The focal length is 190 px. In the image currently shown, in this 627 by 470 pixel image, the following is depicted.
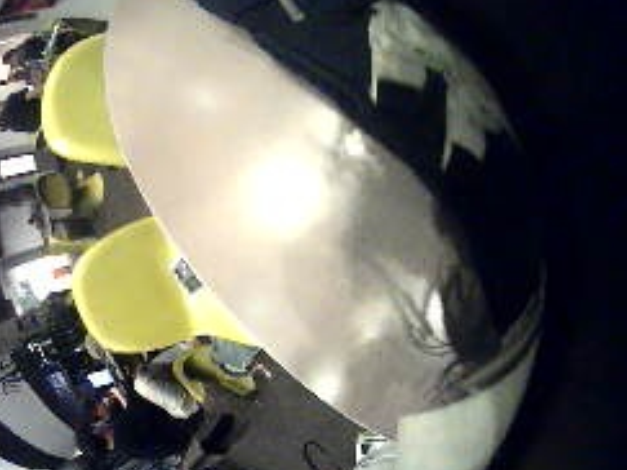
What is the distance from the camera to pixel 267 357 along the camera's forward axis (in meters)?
1.071

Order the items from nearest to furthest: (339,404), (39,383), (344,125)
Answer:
(344,125) → (339,404) → (39,383)

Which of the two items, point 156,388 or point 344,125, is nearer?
point 344,125

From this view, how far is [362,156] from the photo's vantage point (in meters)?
0.103

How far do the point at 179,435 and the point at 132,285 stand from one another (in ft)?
3.032

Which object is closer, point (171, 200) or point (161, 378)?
point (171, 200)

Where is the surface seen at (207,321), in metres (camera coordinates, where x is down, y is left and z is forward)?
(0.308, 0.346, 0.565)

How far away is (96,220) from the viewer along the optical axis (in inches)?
60.04

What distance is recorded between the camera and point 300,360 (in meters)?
0.130

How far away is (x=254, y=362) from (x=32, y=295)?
7047 mm

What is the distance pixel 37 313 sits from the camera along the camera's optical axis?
593 millimetres

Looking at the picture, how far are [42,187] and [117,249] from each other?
1.909 meters

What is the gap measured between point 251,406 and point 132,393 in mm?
950

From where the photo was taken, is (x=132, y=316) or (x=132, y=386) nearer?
(x=132, y=316)

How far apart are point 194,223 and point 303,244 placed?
8.9 cm

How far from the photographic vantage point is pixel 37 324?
21.40 inches

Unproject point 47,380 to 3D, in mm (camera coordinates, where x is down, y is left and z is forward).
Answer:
(4246, 6815, 615)

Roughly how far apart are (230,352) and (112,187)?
2.126m

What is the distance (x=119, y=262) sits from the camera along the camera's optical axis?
1.272ft

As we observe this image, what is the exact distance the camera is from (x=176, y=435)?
0.502m

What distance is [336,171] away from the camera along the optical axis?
0.352ft

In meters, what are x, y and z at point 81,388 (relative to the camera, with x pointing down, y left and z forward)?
(4.590, 5.993, 1.486)

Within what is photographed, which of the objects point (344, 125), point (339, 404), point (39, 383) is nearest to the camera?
point (344, 125)
